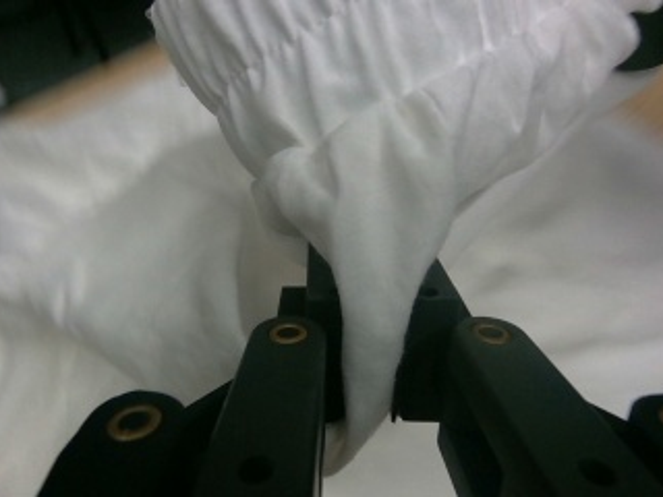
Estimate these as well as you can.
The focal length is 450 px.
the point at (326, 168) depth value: 0.091 meters
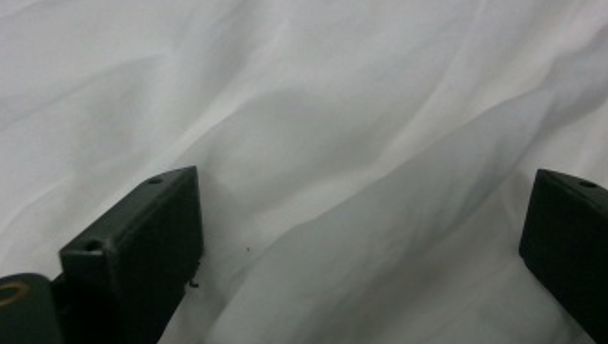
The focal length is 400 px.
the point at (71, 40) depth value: 0.165 meters
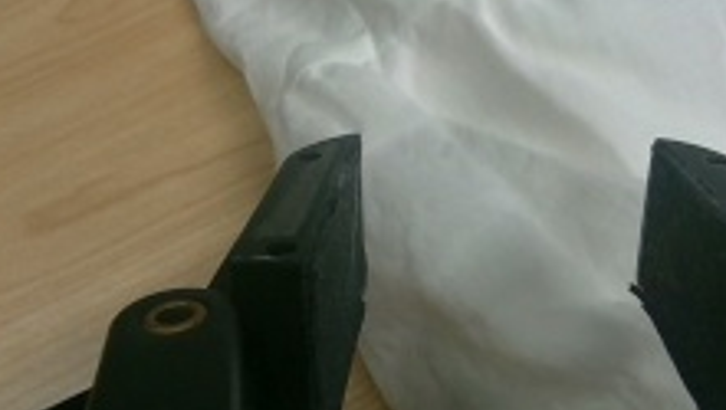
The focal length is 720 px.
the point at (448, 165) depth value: 0.187 meters
